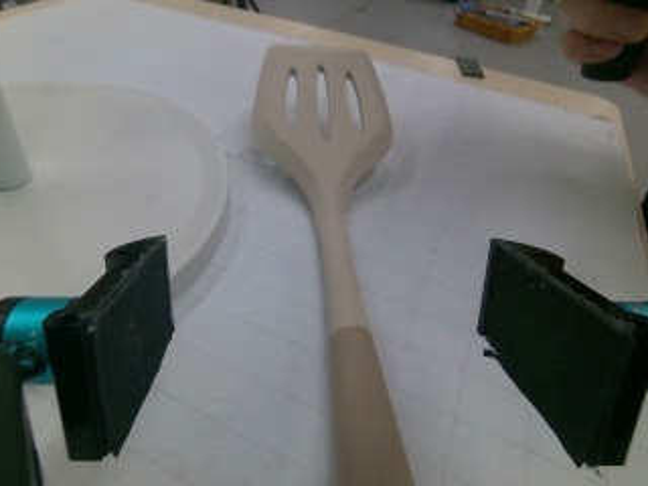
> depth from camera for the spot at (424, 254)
Depth: 0.215 m.
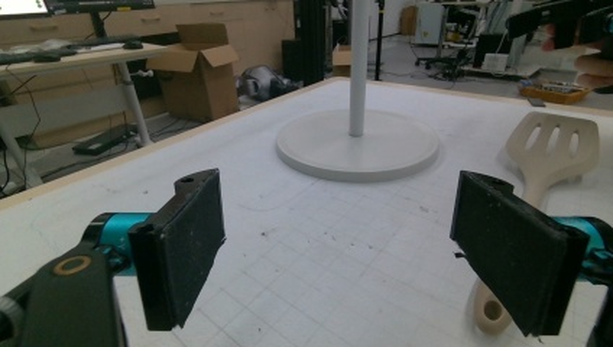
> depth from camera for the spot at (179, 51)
Depth: 2.122 m.
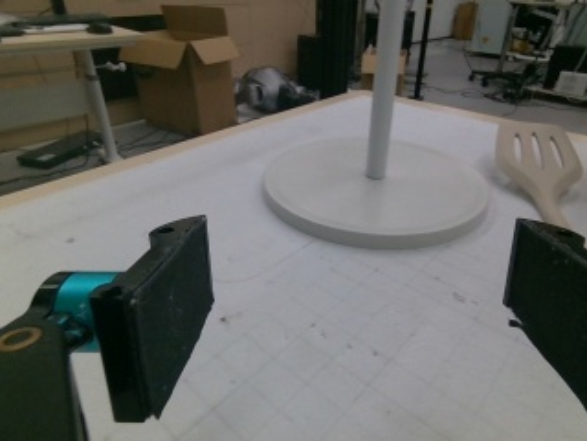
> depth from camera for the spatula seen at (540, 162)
Depth: 0.367 m.
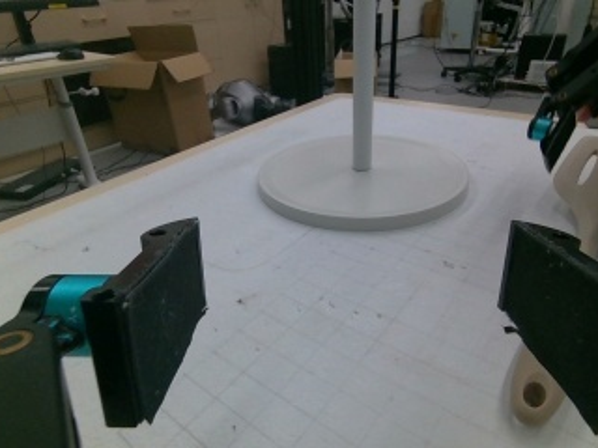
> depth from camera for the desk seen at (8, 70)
Depth: 1.286 m.
